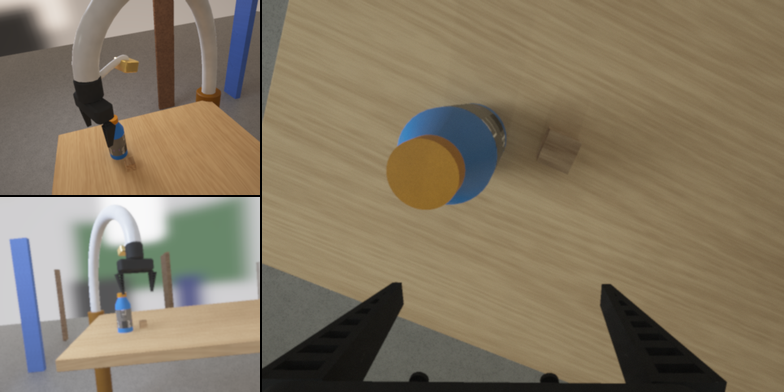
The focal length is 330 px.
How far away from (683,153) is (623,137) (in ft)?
0.16

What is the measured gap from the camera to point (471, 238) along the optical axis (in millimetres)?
280

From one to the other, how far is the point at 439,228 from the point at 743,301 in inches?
10.83

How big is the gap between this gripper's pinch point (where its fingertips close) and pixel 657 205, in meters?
0.17

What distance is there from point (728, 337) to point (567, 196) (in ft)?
0.67

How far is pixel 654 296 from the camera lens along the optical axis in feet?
0.96

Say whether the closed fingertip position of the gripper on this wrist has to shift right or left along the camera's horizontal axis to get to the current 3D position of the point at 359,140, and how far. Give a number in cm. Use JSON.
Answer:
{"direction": "left", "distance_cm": 11.8}

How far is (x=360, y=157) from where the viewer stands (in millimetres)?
262

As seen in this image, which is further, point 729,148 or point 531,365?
point 531,365

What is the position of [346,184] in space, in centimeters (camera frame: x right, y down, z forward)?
(-14.4, -1.0, 26.8)

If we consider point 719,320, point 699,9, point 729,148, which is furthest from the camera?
point 719,320

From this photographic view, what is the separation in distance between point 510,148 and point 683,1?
15.7 centimetres

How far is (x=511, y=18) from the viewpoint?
0.756 ft

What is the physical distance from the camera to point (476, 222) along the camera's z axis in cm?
27.6

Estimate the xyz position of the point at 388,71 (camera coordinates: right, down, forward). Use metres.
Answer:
(-0.099, -0.092, 0.242)

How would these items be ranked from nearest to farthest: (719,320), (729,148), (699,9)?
(699,9), (729,148), (719,320)

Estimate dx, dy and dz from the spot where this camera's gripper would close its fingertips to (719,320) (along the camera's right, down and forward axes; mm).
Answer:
(188, 66, 145)

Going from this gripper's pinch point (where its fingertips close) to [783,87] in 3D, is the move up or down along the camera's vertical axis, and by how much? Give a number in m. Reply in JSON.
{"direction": "up", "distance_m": 0.125}

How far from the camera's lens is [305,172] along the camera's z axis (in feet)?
0.87

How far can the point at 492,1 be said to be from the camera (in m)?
0.23

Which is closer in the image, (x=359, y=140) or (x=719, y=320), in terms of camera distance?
(x=359, y=140)

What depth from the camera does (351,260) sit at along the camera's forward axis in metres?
0.29

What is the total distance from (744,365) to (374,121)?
39.6cm

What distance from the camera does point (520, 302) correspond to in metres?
0.30

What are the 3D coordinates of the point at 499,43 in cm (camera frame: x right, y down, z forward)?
(-1.7, -10.8, 23.5)

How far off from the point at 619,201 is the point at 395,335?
1.15m
